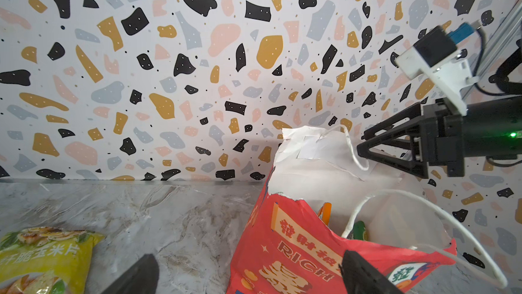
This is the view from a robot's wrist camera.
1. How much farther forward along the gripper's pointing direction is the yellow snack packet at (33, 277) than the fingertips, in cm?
Close to 9.7 centimeters.
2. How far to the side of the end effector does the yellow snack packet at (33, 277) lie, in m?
Estimate: 0.283 meters left.
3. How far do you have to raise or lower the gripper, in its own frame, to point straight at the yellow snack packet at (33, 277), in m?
Move 0.166 meters down.
